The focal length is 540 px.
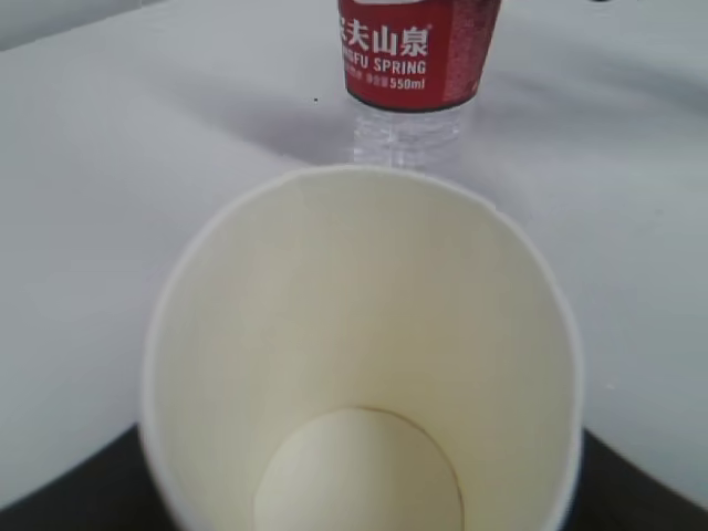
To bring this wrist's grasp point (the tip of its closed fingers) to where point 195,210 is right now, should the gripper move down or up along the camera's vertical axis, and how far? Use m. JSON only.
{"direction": "up", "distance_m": 0.049}

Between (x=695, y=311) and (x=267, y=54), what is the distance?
0.301 m

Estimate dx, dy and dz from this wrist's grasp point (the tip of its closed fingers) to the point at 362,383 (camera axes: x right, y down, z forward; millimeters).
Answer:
(0, 7, 35)

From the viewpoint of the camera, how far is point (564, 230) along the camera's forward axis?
26.0 centimetres

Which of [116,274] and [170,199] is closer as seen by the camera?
[116,274]

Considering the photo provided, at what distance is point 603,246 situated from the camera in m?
0.255

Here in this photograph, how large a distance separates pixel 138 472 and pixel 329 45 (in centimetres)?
37.1

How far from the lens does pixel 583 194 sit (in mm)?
284

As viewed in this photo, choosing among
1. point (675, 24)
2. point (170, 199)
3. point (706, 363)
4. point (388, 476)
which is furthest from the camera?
point (675, 24)

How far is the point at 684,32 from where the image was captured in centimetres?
48.5

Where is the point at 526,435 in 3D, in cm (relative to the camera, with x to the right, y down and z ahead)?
(3.1, 3.4, 9.8)

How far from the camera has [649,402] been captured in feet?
0.633

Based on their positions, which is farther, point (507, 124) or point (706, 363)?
point (507, 124)

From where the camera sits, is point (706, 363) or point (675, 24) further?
point (675, 24)

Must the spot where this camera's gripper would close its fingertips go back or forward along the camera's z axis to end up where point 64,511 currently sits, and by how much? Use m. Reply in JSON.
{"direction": "back", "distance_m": 0.053}

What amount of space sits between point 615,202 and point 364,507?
21.0 centimetres

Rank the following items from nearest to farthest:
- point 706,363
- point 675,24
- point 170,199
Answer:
point 706,363 < point 170,199 < point 675,24

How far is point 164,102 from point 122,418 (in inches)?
8.13

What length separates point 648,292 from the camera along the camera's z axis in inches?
9.22

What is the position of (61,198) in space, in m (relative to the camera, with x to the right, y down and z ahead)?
(-0.133, -0.022, 0.250)

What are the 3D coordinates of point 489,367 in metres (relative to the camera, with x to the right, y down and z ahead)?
(0.029, 0.026, 0.119)

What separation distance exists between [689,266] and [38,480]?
26.6 cm

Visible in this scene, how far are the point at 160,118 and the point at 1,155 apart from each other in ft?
0.261

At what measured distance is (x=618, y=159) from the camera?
0.313 meters

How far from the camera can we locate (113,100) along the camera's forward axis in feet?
1.043

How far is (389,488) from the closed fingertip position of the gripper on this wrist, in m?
0.044

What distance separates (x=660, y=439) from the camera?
18.2 cm
